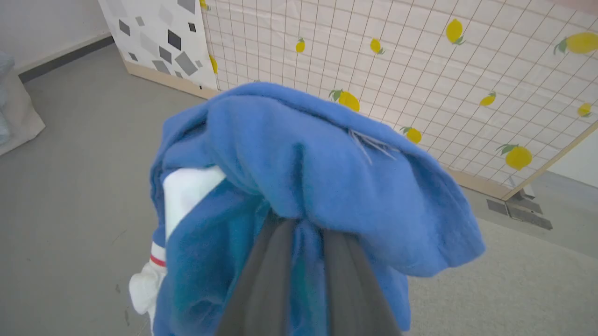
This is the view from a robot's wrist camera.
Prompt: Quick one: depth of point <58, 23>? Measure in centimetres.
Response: Close to 108.5 centimetres.

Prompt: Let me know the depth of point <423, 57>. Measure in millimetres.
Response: Looks like 632 millimetres.

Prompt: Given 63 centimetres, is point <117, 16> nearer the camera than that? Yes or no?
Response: no

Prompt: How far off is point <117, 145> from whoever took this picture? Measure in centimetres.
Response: The camera is 86.7 centimetres from point <117, 145>.

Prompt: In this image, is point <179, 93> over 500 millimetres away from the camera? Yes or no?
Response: yes

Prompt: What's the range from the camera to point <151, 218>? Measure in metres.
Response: The camera is 0.691 metres from point <151, 218>.

